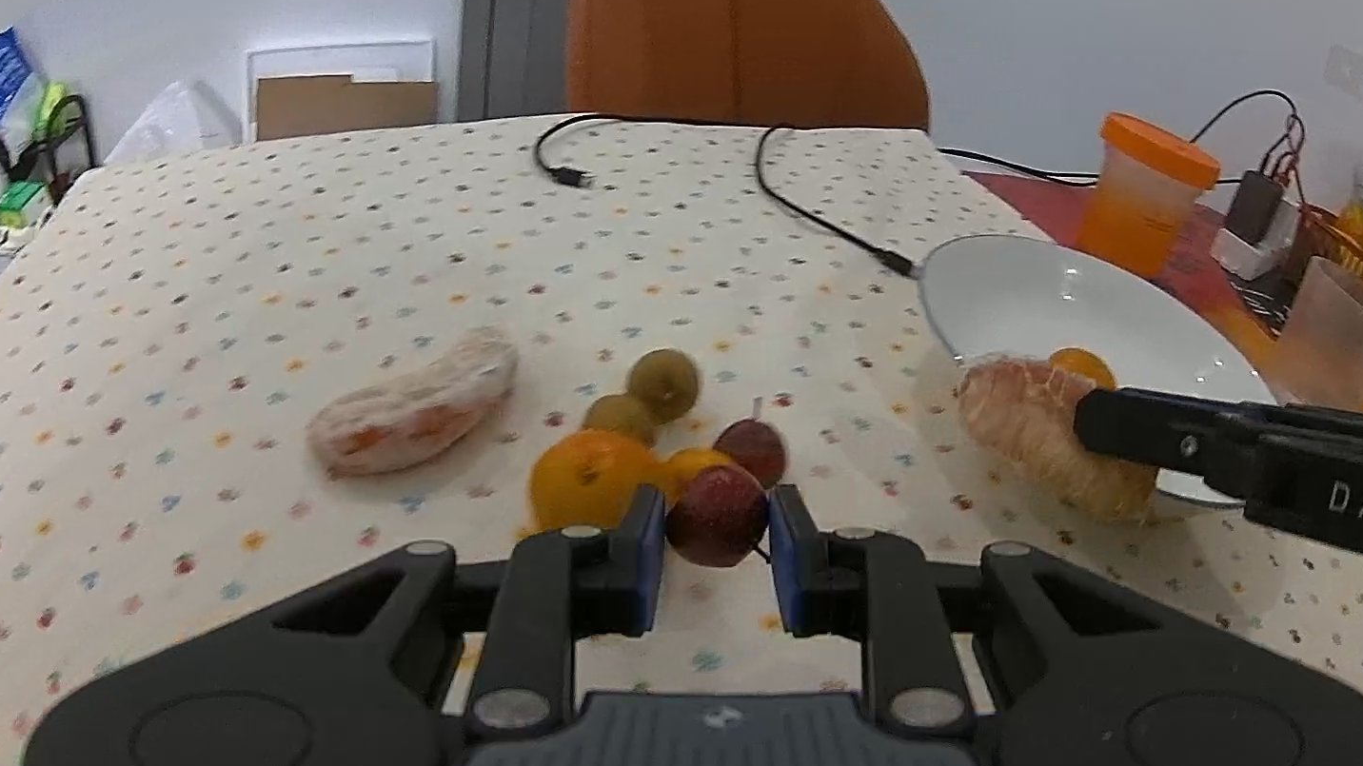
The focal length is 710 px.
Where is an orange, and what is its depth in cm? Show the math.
Position in the image: (587, 478)
Edges: (529, 481), (666, 476)
Size in pixels = sqrt((666 - 529)^2 + (481 - 476)^2) = 137 px
Physical size: about 3.9 cm
Depth = focal length * physical size / size in pixels = 710 * 3.9 / 137 = 20.2 cm
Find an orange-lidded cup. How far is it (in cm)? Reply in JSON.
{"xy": [1154, 177], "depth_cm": 43.8}
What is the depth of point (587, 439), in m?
0.20
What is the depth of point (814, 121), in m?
0.77
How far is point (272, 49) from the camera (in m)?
1.31
